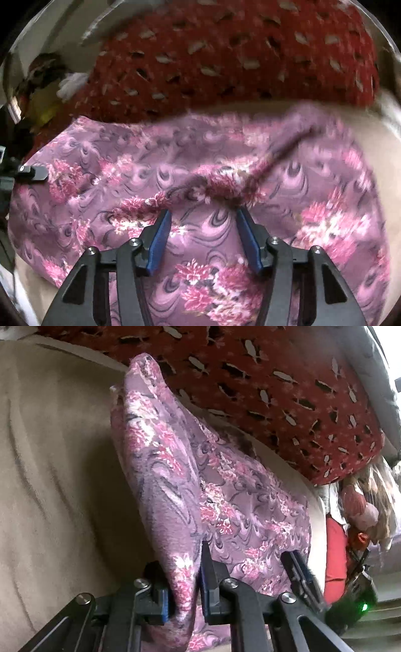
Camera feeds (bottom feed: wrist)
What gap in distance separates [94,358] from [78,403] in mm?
144

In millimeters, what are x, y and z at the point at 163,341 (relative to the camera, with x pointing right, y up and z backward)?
(-58, 253, -245)

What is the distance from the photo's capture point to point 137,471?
94 millimetres

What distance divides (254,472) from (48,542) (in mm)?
274

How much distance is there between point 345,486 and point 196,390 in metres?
0.809

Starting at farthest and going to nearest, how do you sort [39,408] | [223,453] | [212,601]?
[223,453]
[39,408]
[212,601]

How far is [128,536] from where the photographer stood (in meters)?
0.172

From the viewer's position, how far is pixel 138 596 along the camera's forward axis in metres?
0.068

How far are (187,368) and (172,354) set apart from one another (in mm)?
40

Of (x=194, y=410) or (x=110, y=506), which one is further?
(x=194, y=410)

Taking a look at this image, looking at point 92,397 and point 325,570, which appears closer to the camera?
point 92,397

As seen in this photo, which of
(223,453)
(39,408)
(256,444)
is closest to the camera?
(39,408)

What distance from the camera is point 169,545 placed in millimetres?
87

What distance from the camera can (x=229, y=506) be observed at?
229 millimetres

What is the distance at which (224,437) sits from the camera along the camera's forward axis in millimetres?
271

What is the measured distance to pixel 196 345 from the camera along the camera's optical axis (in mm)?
252

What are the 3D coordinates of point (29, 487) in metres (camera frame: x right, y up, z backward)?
(-0.157, 0.003, -0.122)

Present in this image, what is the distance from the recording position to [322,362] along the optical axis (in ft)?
0.730

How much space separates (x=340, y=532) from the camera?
25.37 inches

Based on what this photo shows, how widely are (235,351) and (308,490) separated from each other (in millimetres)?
397

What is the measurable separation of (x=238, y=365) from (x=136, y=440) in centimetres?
28.4

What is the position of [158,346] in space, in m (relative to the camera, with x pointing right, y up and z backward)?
(-0.069, 0.250, -0.257)

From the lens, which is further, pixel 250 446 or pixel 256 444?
pixel 256 444
